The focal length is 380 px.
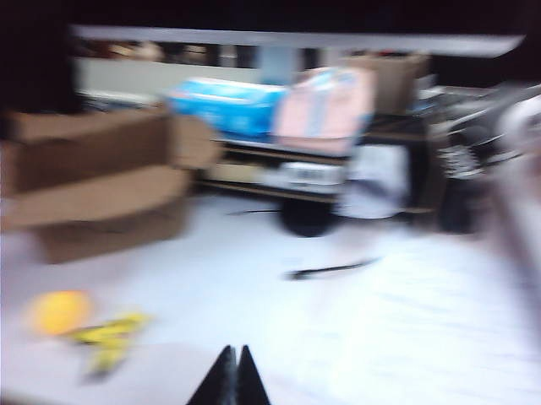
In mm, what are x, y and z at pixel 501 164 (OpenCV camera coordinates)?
(388, -63, 663)

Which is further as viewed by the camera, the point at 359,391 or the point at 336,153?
the point at 336,153

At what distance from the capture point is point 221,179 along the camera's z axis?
24.49 inches

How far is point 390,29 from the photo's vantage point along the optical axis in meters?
0.520

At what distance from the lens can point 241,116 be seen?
0.571 m

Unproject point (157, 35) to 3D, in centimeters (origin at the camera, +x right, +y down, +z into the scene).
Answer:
(-18.2, -25.7, 59.8)

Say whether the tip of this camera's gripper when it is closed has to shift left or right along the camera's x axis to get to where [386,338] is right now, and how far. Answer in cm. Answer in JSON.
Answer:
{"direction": "right", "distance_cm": 12.9}

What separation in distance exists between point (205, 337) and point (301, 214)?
0.795ft

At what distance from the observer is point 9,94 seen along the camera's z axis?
0.619 metres

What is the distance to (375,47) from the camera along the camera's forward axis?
1.750 ft

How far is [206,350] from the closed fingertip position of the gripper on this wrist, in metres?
0.333

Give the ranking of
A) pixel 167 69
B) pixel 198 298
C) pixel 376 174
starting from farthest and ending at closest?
pixel 167 69
pixel 376 174
pixel 198 298

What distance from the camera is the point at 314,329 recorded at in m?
0.427

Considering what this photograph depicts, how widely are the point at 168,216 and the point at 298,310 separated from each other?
220mm

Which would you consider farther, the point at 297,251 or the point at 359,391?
the point at 297,251

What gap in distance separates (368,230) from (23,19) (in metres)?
0.608

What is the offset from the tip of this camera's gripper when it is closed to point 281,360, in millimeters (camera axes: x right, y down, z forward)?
(16, 125, 297)

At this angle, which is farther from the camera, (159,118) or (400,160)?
(400,160)

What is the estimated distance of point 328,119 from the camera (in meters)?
0.530

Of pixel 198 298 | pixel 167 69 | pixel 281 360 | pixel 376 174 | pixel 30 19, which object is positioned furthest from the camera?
pixel 167 69

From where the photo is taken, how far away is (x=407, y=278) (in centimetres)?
49.7

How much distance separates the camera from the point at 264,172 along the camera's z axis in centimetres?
60.4

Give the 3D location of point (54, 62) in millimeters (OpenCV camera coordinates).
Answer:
(-353, -222, 618)

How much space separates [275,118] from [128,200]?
0.821ft

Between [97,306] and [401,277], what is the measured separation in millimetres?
374

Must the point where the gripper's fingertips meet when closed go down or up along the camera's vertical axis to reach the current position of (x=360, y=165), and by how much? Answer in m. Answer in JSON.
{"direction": "up", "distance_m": 0.087}

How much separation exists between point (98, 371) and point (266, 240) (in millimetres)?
270
